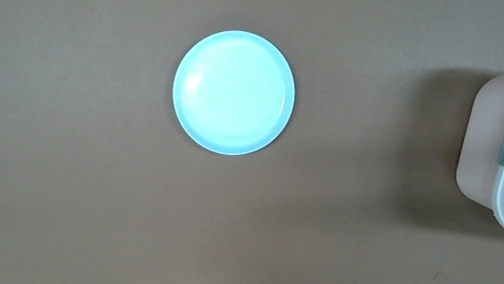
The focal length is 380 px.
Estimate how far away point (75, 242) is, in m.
0.641
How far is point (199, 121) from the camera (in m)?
0.591
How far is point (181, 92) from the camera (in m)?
0.576
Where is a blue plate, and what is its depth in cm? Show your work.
Pixel: (234, 91)
Endpoints: (233, 31), (233, 154)
Size in the image = 154 - 31 = 123 px
Real size ≈ 18.4 cm
Distance from the camera = focal length × real size / size in the image = 380 × 18.4 / 123 = 56.8 cm
